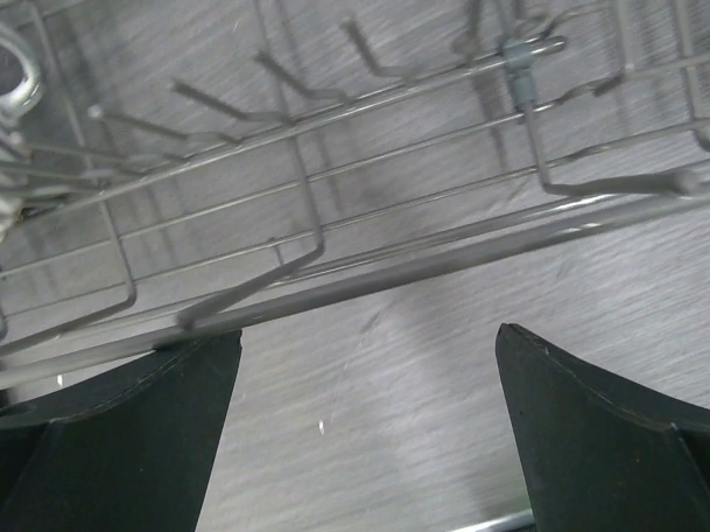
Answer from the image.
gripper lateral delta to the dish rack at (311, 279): Left by 3.5 cm
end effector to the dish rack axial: 9.2 cm
